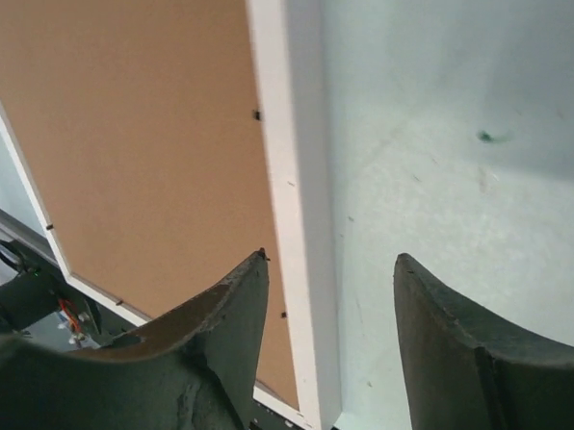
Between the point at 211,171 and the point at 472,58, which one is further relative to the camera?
the point at 211,171

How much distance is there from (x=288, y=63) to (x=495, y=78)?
3.21 inches

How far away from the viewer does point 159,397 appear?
5.8 centimetres

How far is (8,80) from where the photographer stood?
1.209 ft

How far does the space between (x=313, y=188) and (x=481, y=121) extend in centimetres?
8.5

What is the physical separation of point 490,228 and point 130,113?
226 millimetres

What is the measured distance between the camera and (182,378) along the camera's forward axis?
0.214 ft

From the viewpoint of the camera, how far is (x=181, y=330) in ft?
0.27

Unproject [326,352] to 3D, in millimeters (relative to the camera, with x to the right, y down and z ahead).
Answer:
(26, 87, 261)

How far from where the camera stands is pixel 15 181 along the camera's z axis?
1.704 feet

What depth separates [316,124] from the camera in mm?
194

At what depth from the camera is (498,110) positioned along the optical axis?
0.14 metres

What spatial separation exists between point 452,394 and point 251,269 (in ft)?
0.22

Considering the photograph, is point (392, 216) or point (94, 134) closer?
point (392, 216)

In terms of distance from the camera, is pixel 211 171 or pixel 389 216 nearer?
pixel 389 216

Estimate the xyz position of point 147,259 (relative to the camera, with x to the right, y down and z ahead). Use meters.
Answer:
(-0.114, 0.037, 0.360)

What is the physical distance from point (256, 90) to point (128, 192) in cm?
16.9

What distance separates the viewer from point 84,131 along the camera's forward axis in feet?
1.07

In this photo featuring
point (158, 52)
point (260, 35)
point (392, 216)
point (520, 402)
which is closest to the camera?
point (520, 402)

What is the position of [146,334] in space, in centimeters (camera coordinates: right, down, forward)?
(-2.6, 2.2, 8.1)

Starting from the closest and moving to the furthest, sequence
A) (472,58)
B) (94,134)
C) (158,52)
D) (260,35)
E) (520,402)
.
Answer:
(520,402)
(472,58)
(260,35)
(158,52)
(94,134)

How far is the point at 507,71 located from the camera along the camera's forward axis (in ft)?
0.45

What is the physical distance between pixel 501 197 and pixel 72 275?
0.48 m
